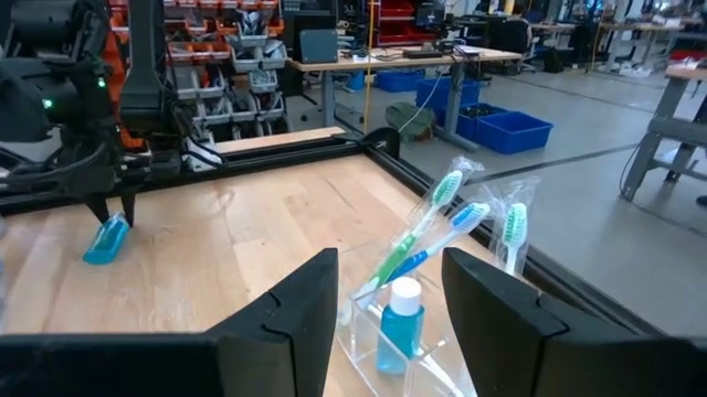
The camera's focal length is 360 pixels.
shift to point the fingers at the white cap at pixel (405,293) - 0.03 m right, 0.10 m down
